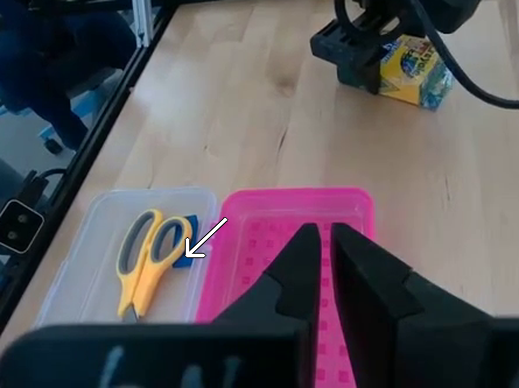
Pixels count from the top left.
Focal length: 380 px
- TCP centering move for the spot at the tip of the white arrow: 11 cm left, 14 cm down.
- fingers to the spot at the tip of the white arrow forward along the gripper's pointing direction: 21 cm.
